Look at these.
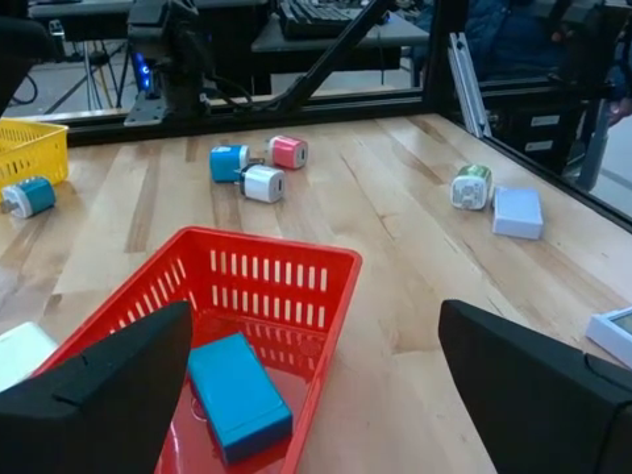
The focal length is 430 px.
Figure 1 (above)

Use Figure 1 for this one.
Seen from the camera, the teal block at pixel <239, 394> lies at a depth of 20.6 centimetres.
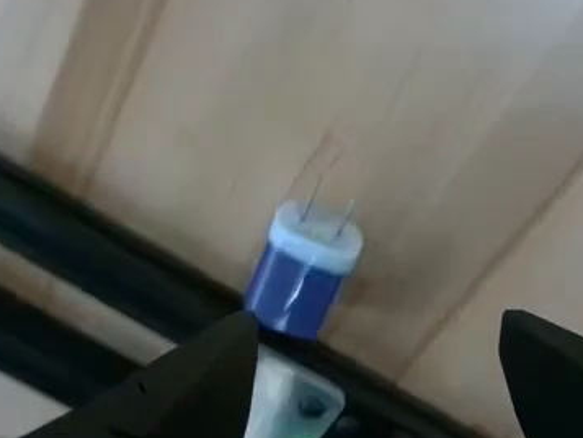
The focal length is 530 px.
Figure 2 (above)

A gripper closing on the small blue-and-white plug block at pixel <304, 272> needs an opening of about 2.8 centimetres.
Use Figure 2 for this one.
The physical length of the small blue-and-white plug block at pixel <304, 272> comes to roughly 4.5 centimetres.
